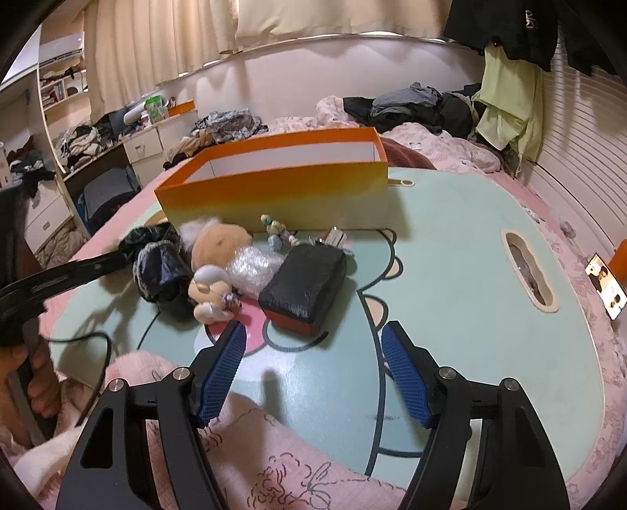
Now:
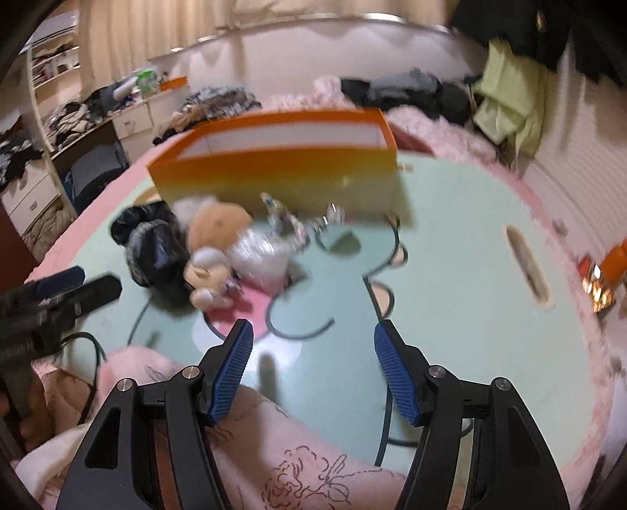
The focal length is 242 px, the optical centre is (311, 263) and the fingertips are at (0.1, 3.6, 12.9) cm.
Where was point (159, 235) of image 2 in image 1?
[163, 254]
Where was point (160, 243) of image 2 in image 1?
[164, 262]
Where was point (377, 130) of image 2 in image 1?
[373, 147]
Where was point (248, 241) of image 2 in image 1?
[246, 258]
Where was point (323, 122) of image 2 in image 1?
[323, 142]
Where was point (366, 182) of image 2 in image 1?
[363, 198]
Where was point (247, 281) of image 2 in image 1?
[247, 297]
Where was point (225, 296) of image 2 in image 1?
[225, 309]
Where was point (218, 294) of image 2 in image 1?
[218, 307]
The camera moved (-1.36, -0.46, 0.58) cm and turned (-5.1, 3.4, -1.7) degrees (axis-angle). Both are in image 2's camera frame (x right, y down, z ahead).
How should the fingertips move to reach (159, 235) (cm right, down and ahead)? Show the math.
Same point in image 1: (163, 254)
Lens distortion: large, but it has little effect on this depth
Corrected for the turn = (163, 254) rotated by (5.1, -3.4, 1.7) degrees = (142, 227)
Parallax in x = 142 - 159 = -17 px
Pixels from centre = 142 - 311 = -169 px
Depth = (focal length * move right - pixels from centre * move ahead) / parallax = (242 * (-1.36) - (-169) * 0.58) / (-17) = (-329.12 - (-98.02)) / (-17) = -231.1 / (-17) = 13.6 cm
Right of the camera ≈ -10.0 cm
Down from the camera ≈ -1.8 cm
Offset = (right, down, depth) - fingertips = (-10.0, -1.8, 13.6) - (0.1, 3.6, 12.9) = (-10.1, -5.4, 0.7) cm
Between the fingers? no
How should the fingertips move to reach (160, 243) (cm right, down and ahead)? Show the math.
Same point in image 1: (164, 262)
Lens distortion: large, but it has little effect on this depth
Corrected for the turn = (164, 262) rotated by (5.1, -3.4, 1.7) degrees = (143, 235)
Parallax in x = 143 - 160 = -17 px
Pixels from centre = 143 - 311 = -168 px
Depth = (focal length * move right - pixels from centre * move ahead) / parallax = (242 * (-1.36) - (-168) * 0.58) / (-17) = (-329.12 - (-97.44)) / (-17) = -231.68 / (-17) = 13.6 cm
Right of the camera ≈ -9.9 cm
Down from the camera ≈ -1.3 cm
Offset = (right, down, depth) - fingertips = (-9.9, -1.3, 13.6) - (0.1, 3.6, 12.9) = (-10.0, -4.9, 0.7) cm
Between the fingers? no
